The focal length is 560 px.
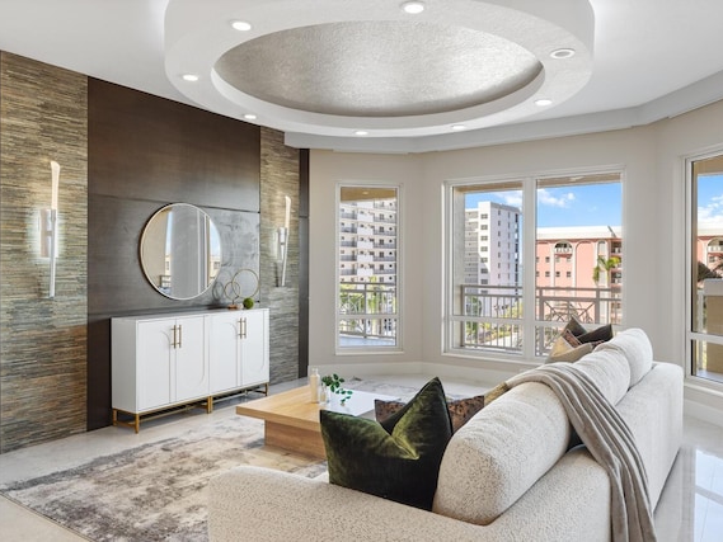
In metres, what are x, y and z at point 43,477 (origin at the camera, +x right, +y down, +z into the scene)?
(-1.91, 1.25, 3.37)

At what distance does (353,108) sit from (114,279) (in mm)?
2495

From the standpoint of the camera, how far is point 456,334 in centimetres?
659

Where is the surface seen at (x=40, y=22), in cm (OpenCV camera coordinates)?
(-195, -151, 340)

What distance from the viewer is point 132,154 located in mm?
4694

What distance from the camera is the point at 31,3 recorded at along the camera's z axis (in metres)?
3.16

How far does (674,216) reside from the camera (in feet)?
16.6

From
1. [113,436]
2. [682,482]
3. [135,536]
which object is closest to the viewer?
[135,536]

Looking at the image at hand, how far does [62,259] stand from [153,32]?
5.95 feet

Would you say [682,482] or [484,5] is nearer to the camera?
[484,5]

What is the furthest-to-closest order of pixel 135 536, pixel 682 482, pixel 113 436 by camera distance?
pixel 113 436 > pixel 682 482 > pixel 135 536

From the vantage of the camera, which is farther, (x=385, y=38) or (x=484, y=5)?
(x=385, y=38)

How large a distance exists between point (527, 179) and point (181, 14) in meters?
4.17

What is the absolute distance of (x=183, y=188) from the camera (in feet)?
16.8

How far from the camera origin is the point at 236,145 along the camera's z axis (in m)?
5.62

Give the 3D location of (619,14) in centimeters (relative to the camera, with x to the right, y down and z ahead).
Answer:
(152, -151, 330)

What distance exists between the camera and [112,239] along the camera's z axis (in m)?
4.55

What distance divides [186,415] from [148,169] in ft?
6.99

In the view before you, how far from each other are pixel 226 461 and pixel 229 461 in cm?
2

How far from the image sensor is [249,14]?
8.98ft

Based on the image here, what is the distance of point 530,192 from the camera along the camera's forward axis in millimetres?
6049

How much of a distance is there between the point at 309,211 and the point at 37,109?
3.01 meters

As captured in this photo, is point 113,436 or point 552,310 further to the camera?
point 552,310
